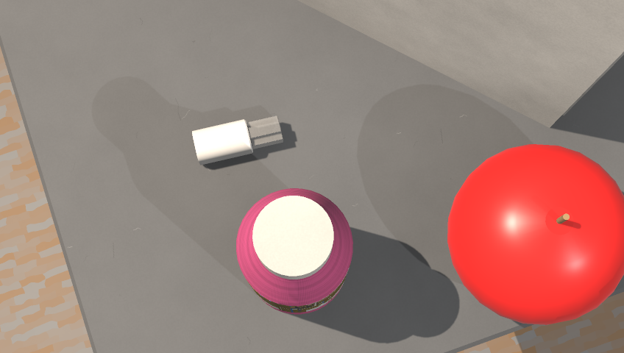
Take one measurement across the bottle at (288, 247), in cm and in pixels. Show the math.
Real size ≈ 4.6 cm
Edges: (238, 229), (347, 270)
Apparent size = √((347 − 238)² + (270 − 229)²) = 116 px
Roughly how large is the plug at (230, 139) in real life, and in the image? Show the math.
Real size ≈ 4.1 cm
Edges: (195, 148), (280, 128)
Apparent size = √((280 − 195)² + (148 − 128)²) = 87 px
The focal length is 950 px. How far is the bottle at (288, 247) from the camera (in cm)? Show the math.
Distance = focal length × real size ÷ apparent size = 950 × 4.6 ÷ 116 = 37.7 cm
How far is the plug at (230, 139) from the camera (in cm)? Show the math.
Distance = focal length × real size ÷ apparent size = 950 × 4.1 ÷ 87 = 44.8 cm
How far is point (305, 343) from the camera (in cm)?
43.5
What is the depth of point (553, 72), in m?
0.395
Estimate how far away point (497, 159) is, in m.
0.399
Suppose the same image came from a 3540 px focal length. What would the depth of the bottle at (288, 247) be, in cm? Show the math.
Distance = focal length × real size ÷ apparent size = 3540 × 4.6 ÷ 116 = 140.4 cm
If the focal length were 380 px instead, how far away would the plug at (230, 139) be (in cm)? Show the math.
Distance = focal length × real size ÷ apparent size = 380 × 4.1 ÷ 87 = 17.9 cm
